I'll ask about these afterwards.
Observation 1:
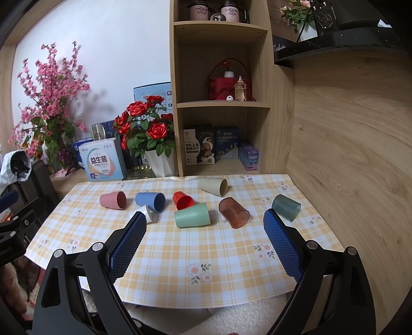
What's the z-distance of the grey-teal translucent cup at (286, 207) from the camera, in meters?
0.474 meters
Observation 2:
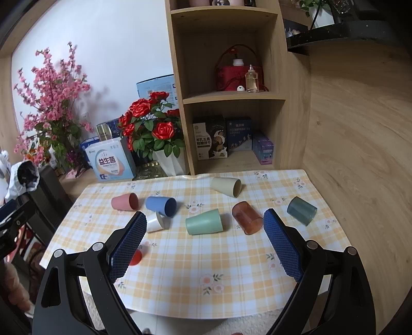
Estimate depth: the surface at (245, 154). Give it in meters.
0.924 meters
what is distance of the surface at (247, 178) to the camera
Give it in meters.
0.687 meters
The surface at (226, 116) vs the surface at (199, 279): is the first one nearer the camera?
No
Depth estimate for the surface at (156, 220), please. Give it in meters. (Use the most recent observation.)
0.465 meters
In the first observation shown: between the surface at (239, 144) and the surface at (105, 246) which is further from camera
The surface at (239, 144)
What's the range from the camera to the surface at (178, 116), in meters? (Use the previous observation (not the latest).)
0.669 meters
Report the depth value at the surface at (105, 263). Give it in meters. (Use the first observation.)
0.063 meters
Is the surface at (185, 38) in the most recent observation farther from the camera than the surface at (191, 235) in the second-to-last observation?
Yes
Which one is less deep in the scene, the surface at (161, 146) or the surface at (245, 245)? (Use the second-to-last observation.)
The surface at (245, 245)
